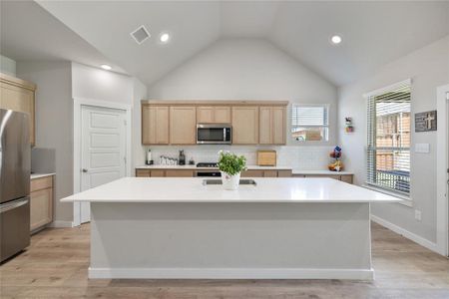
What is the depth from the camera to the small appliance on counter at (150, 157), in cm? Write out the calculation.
Opposite edges: (148, 149), (151, 165)
True size across the line of sight ≈ 34.4 cm
Size in pixels = √((151 − 148)² + (165 − 149)²) = 16 px
Focal length ≈ 270 px
Distance = focal length × true size / size in pixels = 270 × 34.4 / 16 = 580.5 cm
